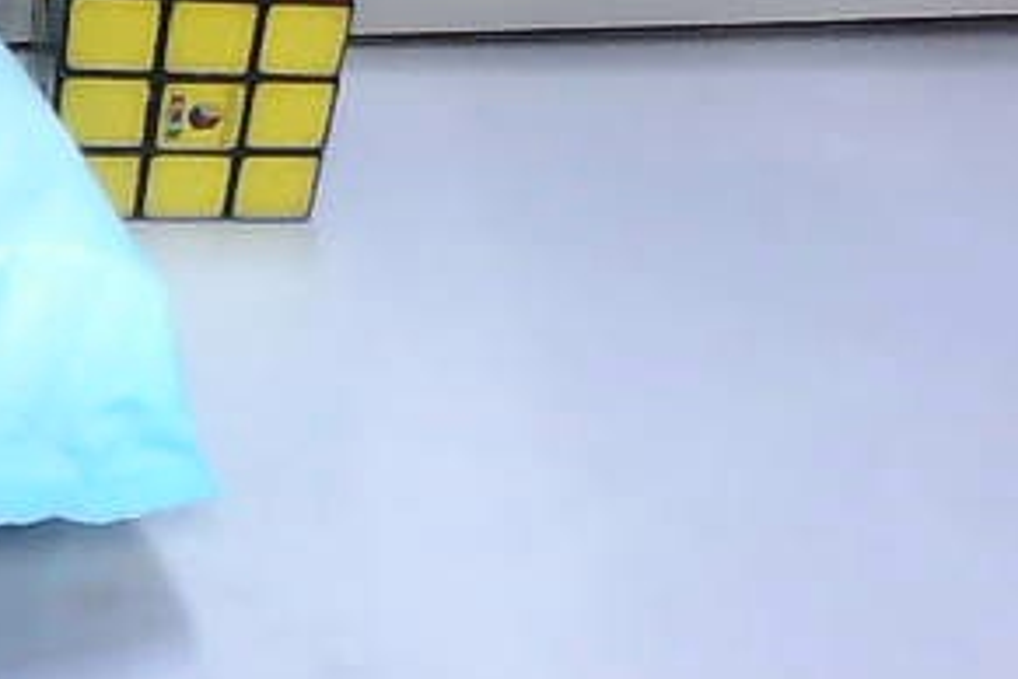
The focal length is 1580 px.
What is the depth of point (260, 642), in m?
0.259
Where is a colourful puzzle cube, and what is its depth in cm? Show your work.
Location: (197, 26)
Edges: (54, 36), (348, 36)
Size in the image = 348 - 54 = 294 px
Physical size: about 5.5 cm
Depth = focal length * physical size / size in the image = 1580 * 5.5 / 294 = 29.6 cm
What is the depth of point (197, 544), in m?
0.272
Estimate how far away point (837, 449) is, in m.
0.323
